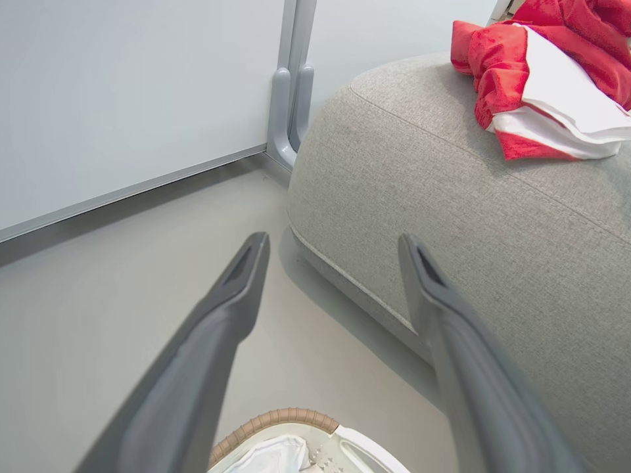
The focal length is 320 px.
(1) For this image, determine the depth of the grey post at (292,79). Report lengths in meters. Just the number.
Solution: 0.630
(2) What's the distance from my viewpoint to the clothing at (547,86), in meters? Just the number.
Solution: 0.246
(3) How far away from the viewer does the seat at (528,263) sit, in meters? Just the number.
Solution: 0.272
(4) how far between the seat at (528,263) and the clothing at (547,86)
Report lengths in meters. Just the number.
Solution: 0.149
